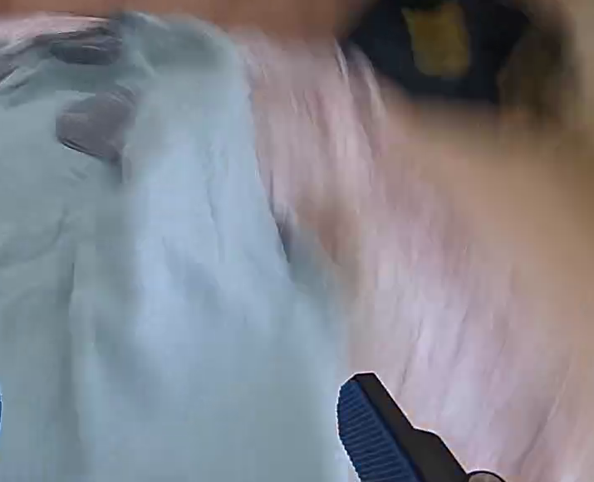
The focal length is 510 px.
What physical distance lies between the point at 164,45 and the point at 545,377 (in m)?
0.362

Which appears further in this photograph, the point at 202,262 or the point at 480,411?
the point at 480,411

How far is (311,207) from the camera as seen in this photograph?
0.325 metres

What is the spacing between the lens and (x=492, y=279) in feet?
1.234

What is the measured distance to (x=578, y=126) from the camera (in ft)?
1.884

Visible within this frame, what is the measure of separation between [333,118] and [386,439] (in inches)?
14.78

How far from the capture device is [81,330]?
0.185 metres

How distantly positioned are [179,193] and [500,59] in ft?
1.732

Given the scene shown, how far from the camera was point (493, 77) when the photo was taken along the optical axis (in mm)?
605

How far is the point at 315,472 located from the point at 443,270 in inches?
7.66

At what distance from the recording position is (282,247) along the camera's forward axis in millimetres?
271

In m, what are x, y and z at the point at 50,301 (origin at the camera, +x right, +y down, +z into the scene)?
(-0.100, 0.026, 0.191)

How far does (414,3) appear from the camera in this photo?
2.025 ft

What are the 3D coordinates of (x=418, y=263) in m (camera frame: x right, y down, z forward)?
(0.081, 0.015, 0.336)

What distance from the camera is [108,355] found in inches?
7.15

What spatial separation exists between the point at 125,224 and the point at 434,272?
0.208 m

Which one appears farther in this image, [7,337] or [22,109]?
[22,109]

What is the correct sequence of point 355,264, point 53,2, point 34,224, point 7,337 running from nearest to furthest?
point 7,337 < point 34,224 < point 355,264 < point 53,2

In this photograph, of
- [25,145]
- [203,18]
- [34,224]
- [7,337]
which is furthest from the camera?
[203,18]

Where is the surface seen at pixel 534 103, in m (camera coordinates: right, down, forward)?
(0.333, -0.179, 0.630)

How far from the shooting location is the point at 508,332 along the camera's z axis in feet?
1.108

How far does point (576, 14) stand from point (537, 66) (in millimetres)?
224

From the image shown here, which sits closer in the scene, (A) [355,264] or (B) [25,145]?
(B) [25,145]
